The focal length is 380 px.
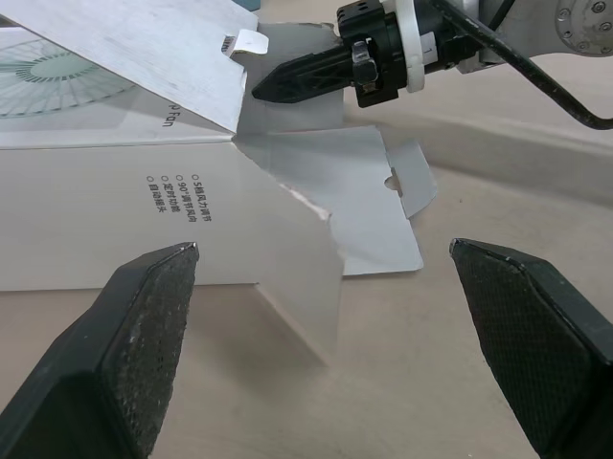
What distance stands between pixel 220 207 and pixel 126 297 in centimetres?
9.2

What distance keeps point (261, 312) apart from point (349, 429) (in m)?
0.067

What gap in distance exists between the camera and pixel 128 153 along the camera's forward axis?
0.138m

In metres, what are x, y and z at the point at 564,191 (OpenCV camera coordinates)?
(0.169, -0.025, 0.243)

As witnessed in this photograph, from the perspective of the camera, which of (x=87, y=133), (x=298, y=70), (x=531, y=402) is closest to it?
(x=531, y=402)

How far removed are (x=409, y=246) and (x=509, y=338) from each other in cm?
13.4

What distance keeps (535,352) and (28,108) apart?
7.57 inches

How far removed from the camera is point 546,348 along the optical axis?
6.6 cm

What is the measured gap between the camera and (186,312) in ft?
0.304

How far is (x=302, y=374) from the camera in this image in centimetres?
16.6

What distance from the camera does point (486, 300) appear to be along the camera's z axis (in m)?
0.086

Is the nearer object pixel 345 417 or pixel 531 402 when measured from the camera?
pixel 531 402

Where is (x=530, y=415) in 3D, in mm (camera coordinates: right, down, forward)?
(42, 35, 70)

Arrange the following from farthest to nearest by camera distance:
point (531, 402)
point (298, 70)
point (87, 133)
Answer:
point (298, 70), point (87, 133), point (531, 402)

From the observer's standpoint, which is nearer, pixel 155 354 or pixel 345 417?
pixel 155 354

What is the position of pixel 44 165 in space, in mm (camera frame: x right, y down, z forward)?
(-99, -24, 140)

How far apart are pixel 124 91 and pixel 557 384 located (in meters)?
0.180

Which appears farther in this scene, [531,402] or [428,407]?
[428,407]

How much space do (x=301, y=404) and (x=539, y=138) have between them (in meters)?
0.263

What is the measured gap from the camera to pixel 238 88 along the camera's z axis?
0.158 meters

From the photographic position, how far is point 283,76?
0.763ft

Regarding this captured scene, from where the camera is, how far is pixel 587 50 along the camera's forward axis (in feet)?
0.666

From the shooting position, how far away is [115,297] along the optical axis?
2.58 inches
